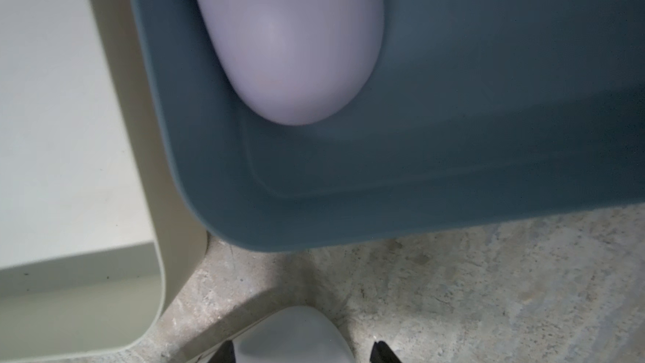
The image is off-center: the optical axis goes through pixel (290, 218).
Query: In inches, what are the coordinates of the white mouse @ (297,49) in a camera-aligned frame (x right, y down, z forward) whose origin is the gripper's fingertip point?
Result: 0.0, -3.9, -0.7
